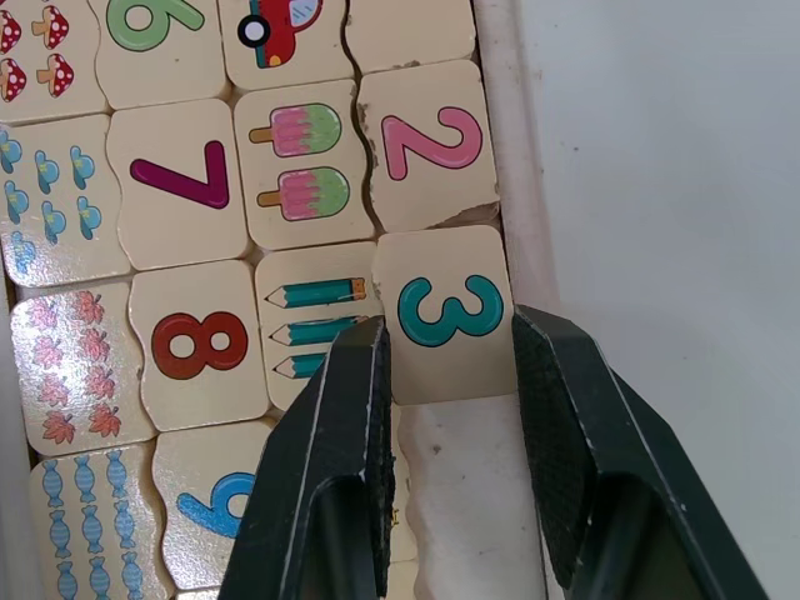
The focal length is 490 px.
Output the position of the red car relative to the camera: x, y, z in millimeters, axes x forward, y right, z down.
Answer: (107, -29, -59)
Along the camera axes (x forward, y right, z down), how far is the tile from the camera in each direction? Give signed values in millimeters.
Answer: (107, -22, -32)
